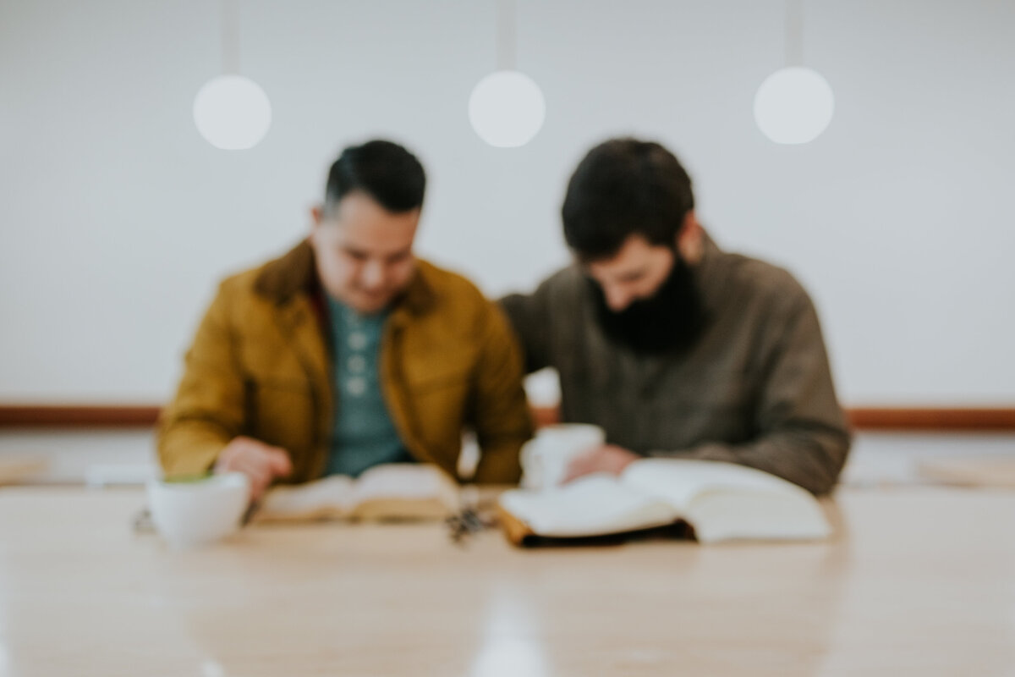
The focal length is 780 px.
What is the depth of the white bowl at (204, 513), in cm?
104.6
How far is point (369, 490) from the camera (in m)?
1.226
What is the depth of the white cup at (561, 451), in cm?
138.7
